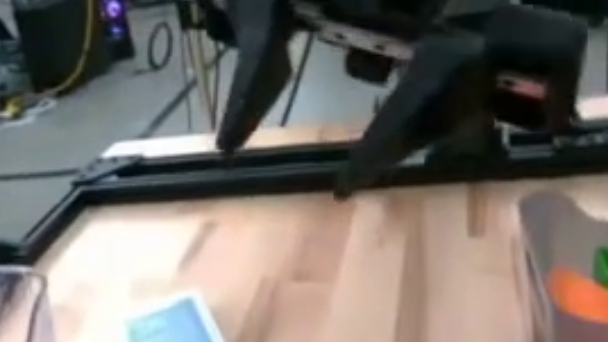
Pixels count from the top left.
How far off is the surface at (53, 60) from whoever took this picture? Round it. 458 centimetres.
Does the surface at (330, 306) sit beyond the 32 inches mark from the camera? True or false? False.
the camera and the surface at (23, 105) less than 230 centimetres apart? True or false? False.
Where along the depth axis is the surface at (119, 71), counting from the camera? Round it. 487 centimetres.
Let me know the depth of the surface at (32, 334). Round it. 35 centimetres.
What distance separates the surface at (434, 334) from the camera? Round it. 46 centimetres.
